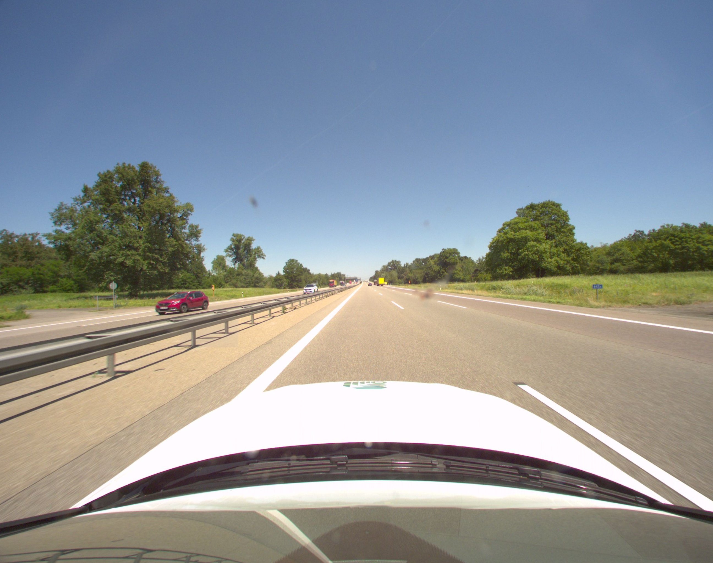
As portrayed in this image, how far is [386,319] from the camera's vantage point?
11.1 meters

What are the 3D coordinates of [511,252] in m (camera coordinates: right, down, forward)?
(29.33, -5.23, 52.03)

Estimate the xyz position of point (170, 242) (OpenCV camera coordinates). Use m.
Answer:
(-31.20, -6.09, 43.53)

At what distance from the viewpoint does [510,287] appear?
93.2 ft

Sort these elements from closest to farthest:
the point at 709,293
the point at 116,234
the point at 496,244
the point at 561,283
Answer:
the point at 709,293
the point at 561,283
the point at 116,234
the point at 496,244

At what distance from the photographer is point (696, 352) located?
18.1 feet

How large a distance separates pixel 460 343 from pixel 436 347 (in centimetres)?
75

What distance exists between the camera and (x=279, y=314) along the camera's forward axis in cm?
1386

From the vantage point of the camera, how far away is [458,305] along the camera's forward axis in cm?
1700

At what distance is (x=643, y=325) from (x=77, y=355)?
14.4 meters

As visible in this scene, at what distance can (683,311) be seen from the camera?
12.2m

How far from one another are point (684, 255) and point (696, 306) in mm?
89673

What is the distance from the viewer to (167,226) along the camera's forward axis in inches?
2038

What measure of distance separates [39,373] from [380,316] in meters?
10.1

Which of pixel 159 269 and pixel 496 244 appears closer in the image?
pixel 159 269

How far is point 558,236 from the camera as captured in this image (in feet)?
167

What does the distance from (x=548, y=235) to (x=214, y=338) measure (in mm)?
65468

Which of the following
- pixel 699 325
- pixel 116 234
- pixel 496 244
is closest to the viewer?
pixel 699 325

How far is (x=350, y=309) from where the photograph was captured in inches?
595

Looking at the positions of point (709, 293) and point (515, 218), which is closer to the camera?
point (709, 293)

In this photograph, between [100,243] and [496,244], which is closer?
[100,243]

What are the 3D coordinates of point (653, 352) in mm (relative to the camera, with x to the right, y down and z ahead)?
(6015, 1481, 5490)

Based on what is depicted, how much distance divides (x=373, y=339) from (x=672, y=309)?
1574 centimetres
